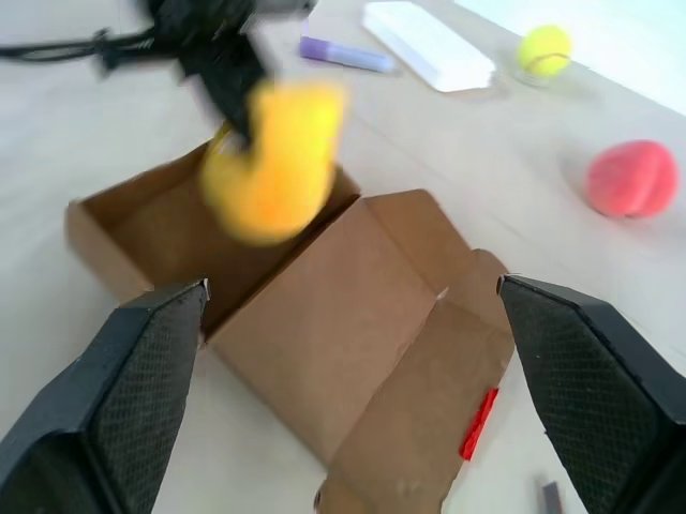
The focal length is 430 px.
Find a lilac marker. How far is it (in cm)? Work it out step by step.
Location: (346, 53)
Opposite edges: (300, 46), (393, 64)
Apparent span = √((393 − 300)² + (64 − 46)²) = 95 px
Actual span ≈ 11.4 cm
Distance = focal length × actual span ÷ apparent span = 430 × 11.4 ÷ 95 = 51.6 cm
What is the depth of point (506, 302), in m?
0.101
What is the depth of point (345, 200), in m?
0.288
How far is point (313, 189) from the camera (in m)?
0.206
